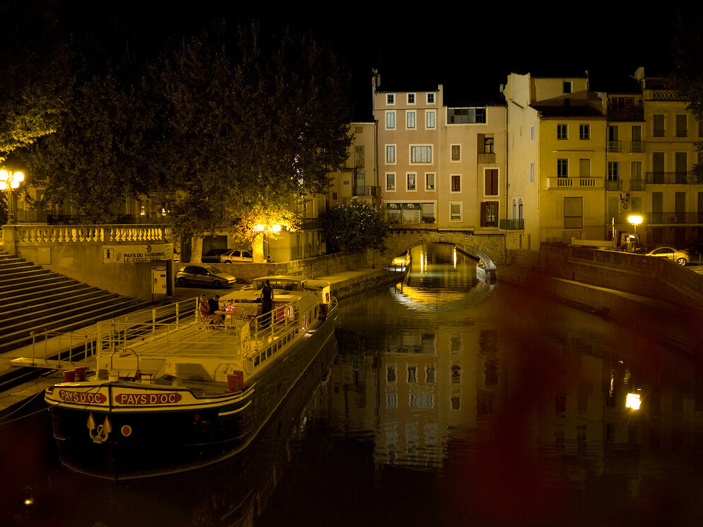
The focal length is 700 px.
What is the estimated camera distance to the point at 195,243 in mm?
40582

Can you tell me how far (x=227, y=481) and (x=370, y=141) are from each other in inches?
1917

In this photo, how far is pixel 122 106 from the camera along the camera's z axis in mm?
33123

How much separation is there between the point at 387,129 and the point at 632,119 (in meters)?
19.3

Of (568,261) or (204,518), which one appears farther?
(568,261)

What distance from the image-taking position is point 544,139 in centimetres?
5045

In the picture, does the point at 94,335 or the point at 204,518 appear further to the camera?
the point at 94,335

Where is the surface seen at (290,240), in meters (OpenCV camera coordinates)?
(-3.74, -1.43, 43.46)

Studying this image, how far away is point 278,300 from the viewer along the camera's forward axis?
2344 cm

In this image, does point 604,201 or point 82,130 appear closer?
point 82,130

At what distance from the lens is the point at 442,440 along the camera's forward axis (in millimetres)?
15918

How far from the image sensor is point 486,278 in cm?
5859

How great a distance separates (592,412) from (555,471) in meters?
5.00

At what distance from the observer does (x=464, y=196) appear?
194ft

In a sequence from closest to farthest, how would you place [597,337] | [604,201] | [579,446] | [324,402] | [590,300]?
[579,446], [324,402], [597,337], [590,300], [604,201]

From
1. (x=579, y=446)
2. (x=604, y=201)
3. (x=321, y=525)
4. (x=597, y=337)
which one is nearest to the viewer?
(x=321, y=525)

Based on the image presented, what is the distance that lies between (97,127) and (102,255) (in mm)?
8124

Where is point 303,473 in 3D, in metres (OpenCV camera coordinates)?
(-0.95, 4.13, 13.84)

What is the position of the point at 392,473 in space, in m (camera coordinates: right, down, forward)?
(0.80, 4.12, 13.81)

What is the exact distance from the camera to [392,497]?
1264 centimetres

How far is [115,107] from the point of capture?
3306cm

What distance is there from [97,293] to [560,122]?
3618cm

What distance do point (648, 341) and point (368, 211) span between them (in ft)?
91.3
